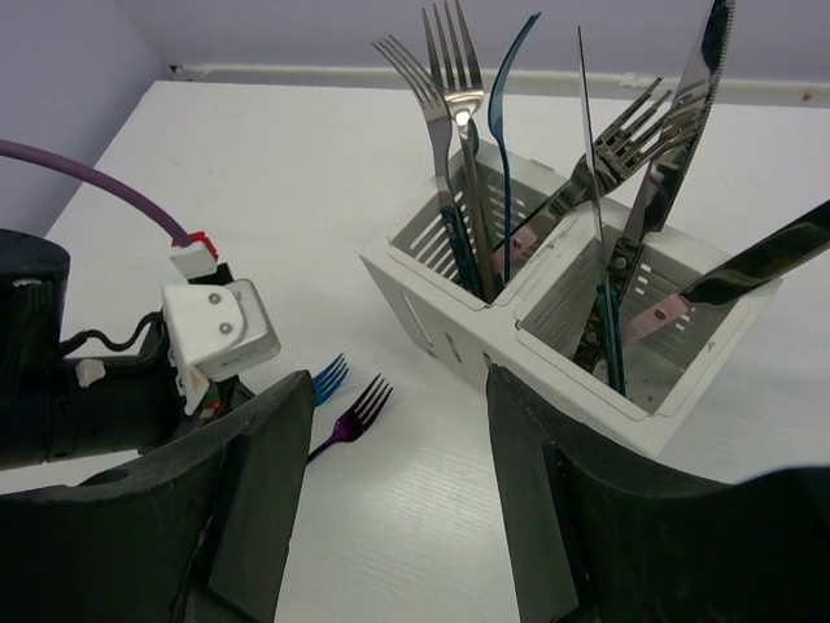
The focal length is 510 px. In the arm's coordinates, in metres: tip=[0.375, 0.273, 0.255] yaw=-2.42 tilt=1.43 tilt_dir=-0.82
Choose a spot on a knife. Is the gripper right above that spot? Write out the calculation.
Knife: at (799, 240)
Going straight down, the gripper lands at: (499, 519)
Gap right in the image ~ 0.148 m
Gap up in the image ~ 0.068 m
Image right, in the arm's axes = (cos(yaw), sin(yaw)) = (cos(-2.42), sin(-2.42)) = (-0.751, -0.661)
Image up, in the arm's axes = (-sin(yaw), cos(yaw)) = (0.661, -0.751)
Move = gap right * image right + gap up * image up = 0.148 * (-0.751, -0.661) + 0.068 * (0.661, -0.751) = (-0.066, -0.149) m
Goal = tip + move = (0.375, 0.273) + (-0.066, -0.149) = (0.309, 0.124) m
Length of the move = sqrt((-0.066)**2 + (-0.149)**2) = 0.163 m
Lined up (within 0.02 m)? 0.163 >= 0.02, so no
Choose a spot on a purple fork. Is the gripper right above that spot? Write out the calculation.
Purple fork: at (350, 427)
Going straight down, the gripper lands at: (499, 519)
Gap right in the image ~ -0.104 m
Gap up in the image ~ 0.070 m
Image right, in the arm's axes = (cos(yaw), sin(yaw)) = (cos(-2.42), sin(-2.42)) = (-0.751, -0.661)
Image up, in the arm's axes = (-sin(yaw), cos(yaw)) = (0.661, -0.751)
Move = gap right * image right + gap up * image up = -0.104 * (-0.751, -0.661) + 0.070 * (0.661, -0.751) = (0.124, 0.016) m
Goal = tip + move = (0.375, 0.273) + (0.124, 0.016) = (0.499, 0.289) m
Length of the move = sqrt(0.124**2 + 0.016**2) = 0.125 m
Lined up (within 0.02 m)? 0.125 >= 0.02, so no
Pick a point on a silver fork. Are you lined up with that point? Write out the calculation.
Silver fork: at (462, 87)
Going straight down, the gripper lands at: (499, 519)
Gap right in the image ~ 0.022 m (measured in the arm's xy plane; from this camera angle, the point appears left of the landing spot)
Gap up in the image ~ 0.186 m
Image right, in the arm's axes = (cos(yaw), sin(yaw)) = (cos(-2.42), sin(-2.42)) = (-0.751, -0.661)
Image up, in the arm's axes = (-sin(yaw), cos(yaw)) = (0.661, -0.751)
Move = gap right * image right + gap up * image up = 0.022 * (-0.751, -0.661) + 0.186 * (0.661, -0.751) = (0.106, -0.154) m
Goal = tip + move = (0.375, 0.273) + (0.106, -0.154) = (0.481, 0.119) m
Length of the move = sqrt(0.106**2 + (-0.154)**2) = 0.187 m
Lined up (within 0.02 m)? 0.187 >= 0.02, so no
